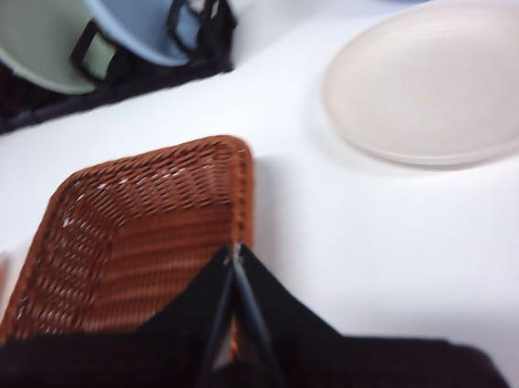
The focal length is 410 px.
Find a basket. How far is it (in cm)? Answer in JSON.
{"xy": [132, 227], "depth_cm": 39.5}
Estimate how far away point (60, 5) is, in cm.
58.5
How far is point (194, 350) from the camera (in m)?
0.066
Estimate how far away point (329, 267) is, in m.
0.306
